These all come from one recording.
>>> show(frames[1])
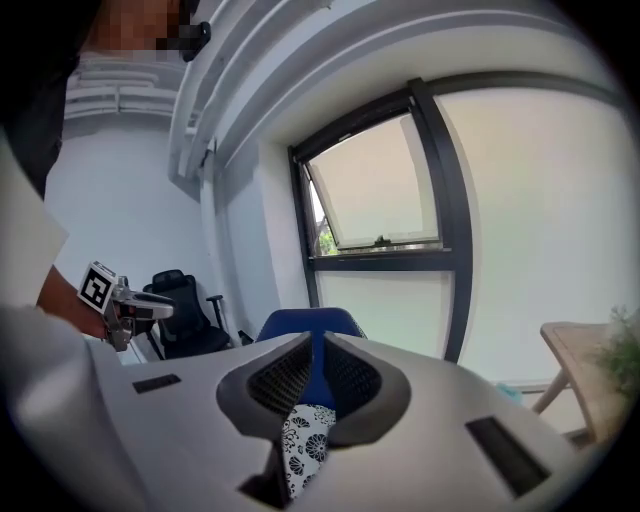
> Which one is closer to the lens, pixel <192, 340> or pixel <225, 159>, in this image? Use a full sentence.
In this photo, of pixel <192, 340> and pixel <225, 159>, the one closer to the camera is pixel <192, 340>.
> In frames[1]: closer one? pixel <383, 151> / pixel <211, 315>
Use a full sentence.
Out of pixel <383, 151> and pixel <211, 315>, closest to the camera is pixel <383, 151>.
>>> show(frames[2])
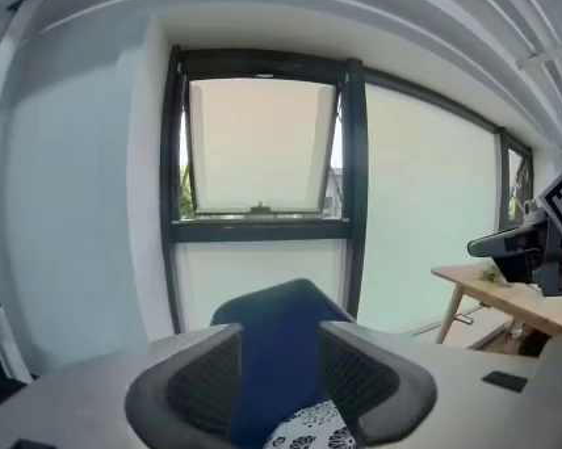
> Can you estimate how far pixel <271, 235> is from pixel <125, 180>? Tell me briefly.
Pixel <125, 180> and pixel <271, 235> sit about 60.9 cm from each other.
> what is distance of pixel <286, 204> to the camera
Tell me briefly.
The photo places pixel <286, 204> at a depth of 115.9 cm.
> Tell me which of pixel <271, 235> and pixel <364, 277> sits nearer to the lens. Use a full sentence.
Of pixel <271, 235> and pixel <364, 277>, the one in front from the camera's view is pixel <271, 235>.
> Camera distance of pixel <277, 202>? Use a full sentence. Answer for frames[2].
Seen from the camera, pixel <277, 202> lies at a depth of 114.9 cm.
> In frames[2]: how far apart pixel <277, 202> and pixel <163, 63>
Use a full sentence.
In the real scene, pixel <277, 202> and pixel <163, 63> are separated by 89.9 cm, point to point.
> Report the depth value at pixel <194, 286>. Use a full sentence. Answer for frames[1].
Relative to the camera, pixel <194, 286> sits at a depth of 117.4 cm.
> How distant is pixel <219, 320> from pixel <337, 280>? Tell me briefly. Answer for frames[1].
distance from pixel <337, 280> to pixel <219, 320> is roughly 101.9 cm
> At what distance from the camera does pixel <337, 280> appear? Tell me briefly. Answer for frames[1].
Pixel <337, 280> lies at roughly 100.0 cm from the camera.
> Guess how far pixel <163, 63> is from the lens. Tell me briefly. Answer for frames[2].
Pixel <163, 63> appears at a camera distance of 62.8 cm.
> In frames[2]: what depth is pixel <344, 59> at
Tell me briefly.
The camera's distance to pixel <344, 59> comes out to 83.0 cm.
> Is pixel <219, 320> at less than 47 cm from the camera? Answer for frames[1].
No.
